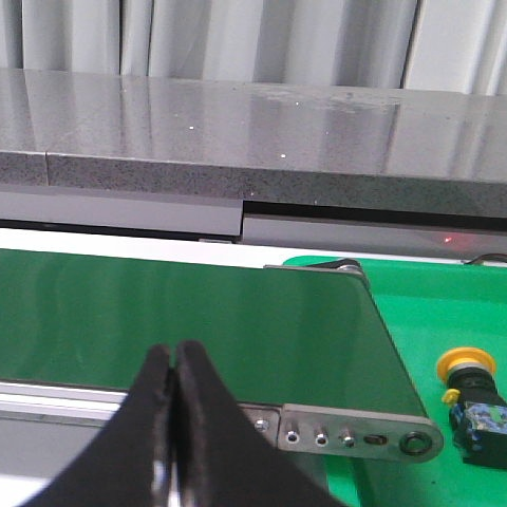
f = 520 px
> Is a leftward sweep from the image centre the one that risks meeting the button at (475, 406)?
No.
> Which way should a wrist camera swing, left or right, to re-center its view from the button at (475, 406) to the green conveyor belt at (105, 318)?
Left.
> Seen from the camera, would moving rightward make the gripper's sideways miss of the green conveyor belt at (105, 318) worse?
Yes.
